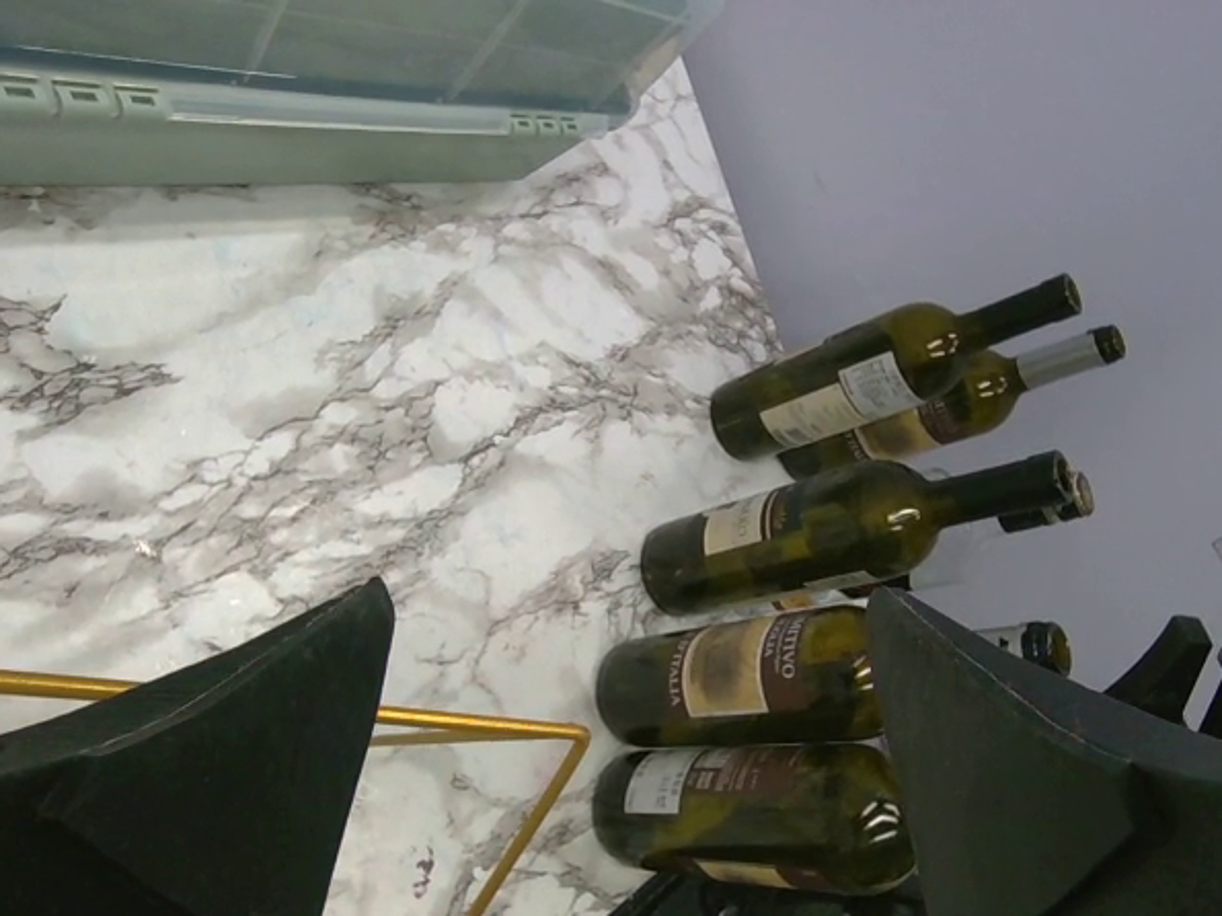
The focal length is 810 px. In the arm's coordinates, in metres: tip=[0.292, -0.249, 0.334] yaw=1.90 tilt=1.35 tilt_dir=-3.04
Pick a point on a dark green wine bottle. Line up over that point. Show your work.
Dark green wine bottle: pixel (769, 678)
Spot straight below the gripper: (156, 733)
Offset right in the image ≈ 0.252 m
Offset up in the image ≈ 0.035 m
Image right, in the arm's axes = (cos(yaw), sin(yaw)) = (cos(1.90), sin(1.90)) = (-0.323, 0.946)
Image up, in the arm's axes = (-sin(yaw), cos(yaw)) = (-0.946, -0.323)
Move = offset right × image right + offset up × image up = 0.252 × (-0.323, 0.946) + 0.035 × (-0.946, -0.323) = (-0.115, 0.227) m
New position = tip + move = (0.292, -0.249) + (-0.115, 0.227) = (0.177, -0.022) m
Length of the move = √((-0.115)² + 0.227²) = 0.254 m
Lined up before moving (within 0.02 m)? 0.254 ≥ 0.02, so no
